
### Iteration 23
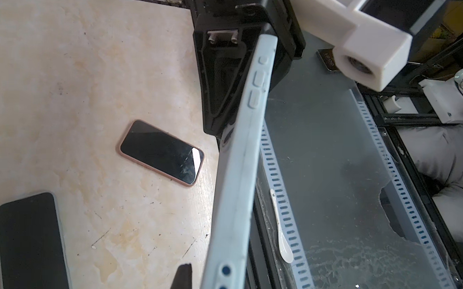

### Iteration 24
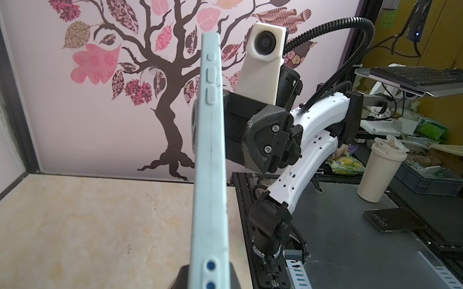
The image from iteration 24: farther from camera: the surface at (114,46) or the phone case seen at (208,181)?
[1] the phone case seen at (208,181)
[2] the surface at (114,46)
2
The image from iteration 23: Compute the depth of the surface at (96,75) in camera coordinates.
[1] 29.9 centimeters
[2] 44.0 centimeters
2
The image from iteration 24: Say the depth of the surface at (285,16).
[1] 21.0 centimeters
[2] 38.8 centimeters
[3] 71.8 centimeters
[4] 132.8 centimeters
3
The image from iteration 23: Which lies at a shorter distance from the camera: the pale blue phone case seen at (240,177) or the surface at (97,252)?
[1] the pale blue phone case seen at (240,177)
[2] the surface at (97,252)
1
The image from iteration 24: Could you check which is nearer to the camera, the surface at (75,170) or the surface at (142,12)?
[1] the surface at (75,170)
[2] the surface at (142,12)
2
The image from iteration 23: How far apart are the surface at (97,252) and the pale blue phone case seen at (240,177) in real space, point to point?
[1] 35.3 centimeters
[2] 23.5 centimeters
1
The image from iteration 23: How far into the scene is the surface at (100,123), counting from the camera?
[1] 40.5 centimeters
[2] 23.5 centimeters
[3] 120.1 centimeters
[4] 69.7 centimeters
1
